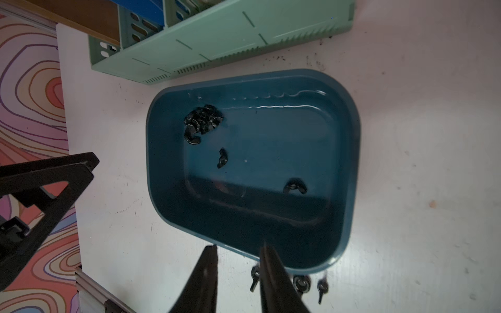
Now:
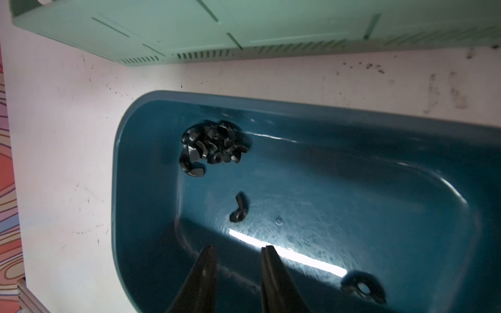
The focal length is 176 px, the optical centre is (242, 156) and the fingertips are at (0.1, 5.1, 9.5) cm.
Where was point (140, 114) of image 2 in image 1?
[158, 105]
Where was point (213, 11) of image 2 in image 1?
[187, 44]
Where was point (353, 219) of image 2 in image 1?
[283, 147]
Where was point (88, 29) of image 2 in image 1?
[129, 65]
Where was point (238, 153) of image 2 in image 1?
[216, 122]
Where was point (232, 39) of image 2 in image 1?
[203, 57]
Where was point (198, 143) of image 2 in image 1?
[193, 121]
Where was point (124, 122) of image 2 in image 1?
[150, 112]
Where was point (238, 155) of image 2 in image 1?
[217, 123]
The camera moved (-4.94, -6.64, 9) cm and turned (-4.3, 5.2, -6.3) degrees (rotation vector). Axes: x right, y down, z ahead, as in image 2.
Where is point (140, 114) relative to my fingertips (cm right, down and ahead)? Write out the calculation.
Match in image 1: (158, 105)
Lens distortion: small, but non-square pixels can throw off triangulation
Depth by eye: about 12.7 cm
Right of the camera: about -7.3 cm
Down from the camera: about -2.8 cm
Offset = (right, down, depth) - fingertips = (-7.3, -2.8, 12.7) - (0.1, 5.1, 9.5) = (-7.4, -7.9, 3.2) cm
Would the fingertips close on that exact spot? no
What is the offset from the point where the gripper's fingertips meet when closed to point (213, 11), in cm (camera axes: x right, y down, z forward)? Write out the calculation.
Match in image 1: (187, 44)
Lens distortion: small
With the camera's turn undone = (187, 44) rotated by (4.3, -5.2, 6.3) degrees = (180, 14)
Shift in x = 180 - 213 = -33 px
Pixels from centre = 180 - 242 = -62 px
Depth = (focal length * move right - pixels from centre * move ahead) / shift = (176 * (-4.94) - (-62) * 9) / (-33) = (-869.44 - (-558)) / (-33) = -311.44 / (-33) = 9.4 cm
Right of the camera: about -1.5 cm
Down from the camera: about -7.3 cm
Offset = (right, down, depth) - fingertips = (-1.5, -7.3, 9.4) - (0.1, 5.1, 9.5) = (-1.6, -12.4, -0.1) cm
Would the fingertips close on that exact spot? no
